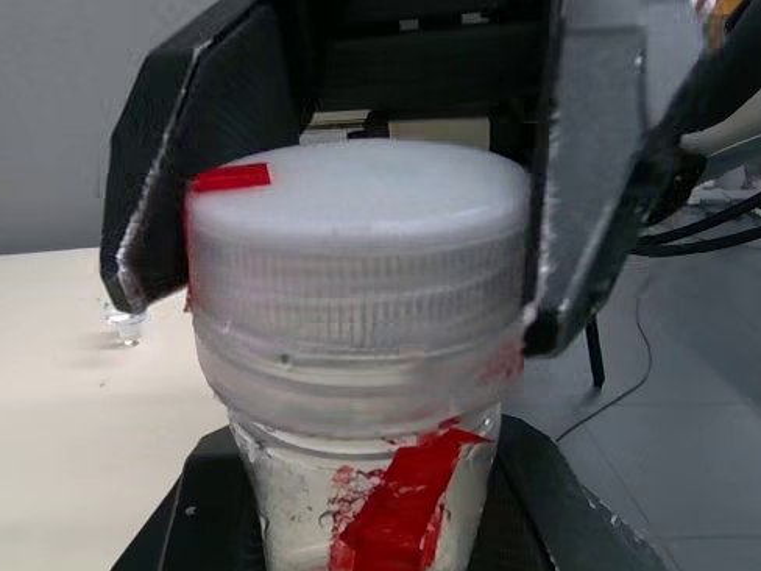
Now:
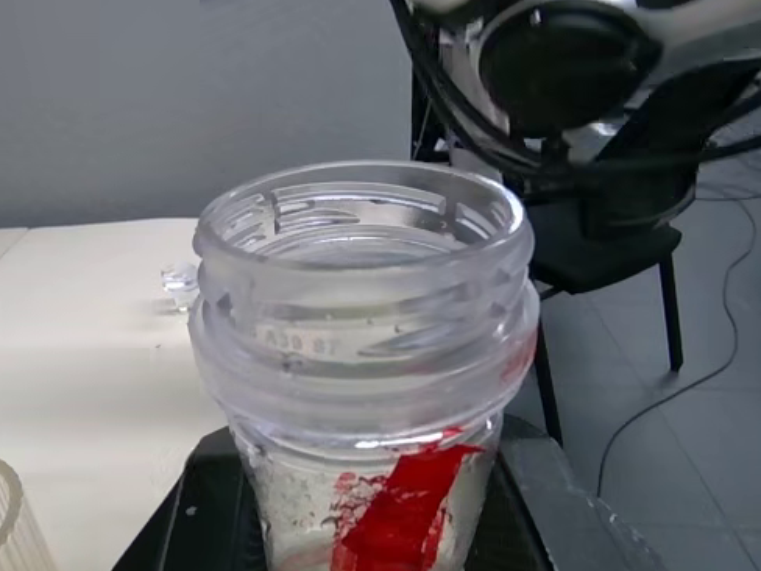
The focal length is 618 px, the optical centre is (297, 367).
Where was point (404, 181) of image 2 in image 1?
moved
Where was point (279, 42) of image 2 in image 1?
hidden
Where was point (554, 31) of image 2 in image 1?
moved
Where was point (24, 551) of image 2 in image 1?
out of view
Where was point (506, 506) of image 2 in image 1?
on the gripper
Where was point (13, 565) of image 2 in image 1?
out of view
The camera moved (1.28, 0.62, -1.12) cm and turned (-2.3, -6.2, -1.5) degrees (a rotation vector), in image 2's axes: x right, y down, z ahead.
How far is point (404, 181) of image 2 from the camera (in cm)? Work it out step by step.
In image 1: it moved, so can't triangulate
Depth by eye ≈ 7.5 cm
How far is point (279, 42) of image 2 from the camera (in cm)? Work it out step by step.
In image 1: hidden, so can't triangulate
Depth by eye ≈ 57.4 cm
